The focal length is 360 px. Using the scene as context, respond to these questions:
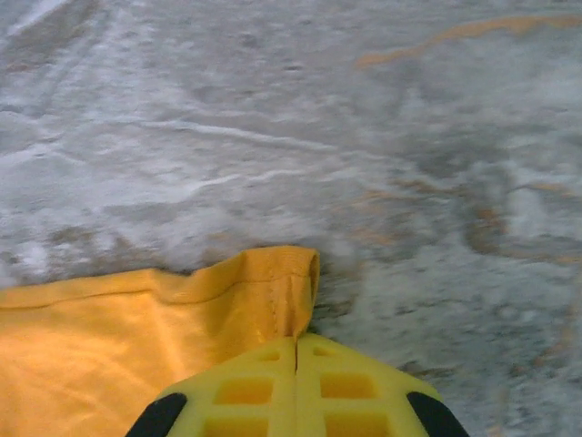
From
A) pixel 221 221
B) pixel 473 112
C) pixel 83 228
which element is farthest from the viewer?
pixel 83 228

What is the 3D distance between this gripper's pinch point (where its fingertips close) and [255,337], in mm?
16

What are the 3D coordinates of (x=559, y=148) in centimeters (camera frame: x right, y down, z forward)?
(5.7, -1.5, 7.5)

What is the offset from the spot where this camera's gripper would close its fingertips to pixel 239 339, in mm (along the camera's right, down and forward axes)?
(-17, 0, 11)

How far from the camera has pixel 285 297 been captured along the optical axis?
3.83 inches

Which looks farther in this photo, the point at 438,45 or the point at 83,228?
the point at 83,228

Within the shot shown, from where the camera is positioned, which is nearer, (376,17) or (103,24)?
(376,17)

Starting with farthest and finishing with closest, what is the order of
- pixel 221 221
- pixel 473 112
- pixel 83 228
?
pixel 83 228 > pixel 221 221 > pixel 473 112

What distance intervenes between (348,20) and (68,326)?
0.134 metres

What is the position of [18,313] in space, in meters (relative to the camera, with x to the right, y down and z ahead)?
(-0.104, 0.036, 0.134)

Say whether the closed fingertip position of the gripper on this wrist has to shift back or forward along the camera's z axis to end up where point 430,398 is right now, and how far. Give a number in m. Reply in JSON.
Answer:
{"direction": "back", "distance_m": 0.032}

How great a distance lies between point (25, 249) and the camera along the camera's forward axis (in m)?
0.141

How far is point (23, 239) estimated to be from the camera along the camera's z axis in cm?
14.1

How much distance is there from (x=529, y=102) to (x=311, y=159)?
5.1 cm

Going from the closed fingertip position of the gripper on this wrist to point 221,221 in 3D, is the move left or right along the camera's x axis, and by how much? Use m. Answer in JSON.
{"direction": "left", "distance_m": 0.022}

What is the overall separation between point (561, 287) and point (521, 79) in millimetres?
46

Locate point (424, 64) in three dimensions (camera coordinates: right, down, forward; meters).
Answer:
(0.031, -0.036, 0.082)

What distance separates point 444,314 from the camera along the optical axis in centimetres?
8.7

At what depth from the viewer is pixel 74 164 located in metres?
0.126

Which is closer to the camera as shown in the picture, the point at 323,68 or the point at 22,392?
the point at 323,68

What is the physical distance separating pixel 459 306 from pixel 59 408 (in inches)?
5.88

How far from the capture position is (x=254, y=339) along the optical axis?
0.340ft

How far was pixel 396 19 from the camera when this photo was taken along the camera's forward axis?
3.28 inches

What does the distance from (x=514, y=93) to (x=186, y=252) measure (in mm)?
97

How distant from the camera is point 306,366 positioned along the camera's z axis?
0.242 feet

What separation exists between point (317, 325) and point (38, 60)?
5.30 inches

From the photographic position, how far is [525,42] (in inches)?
2.94
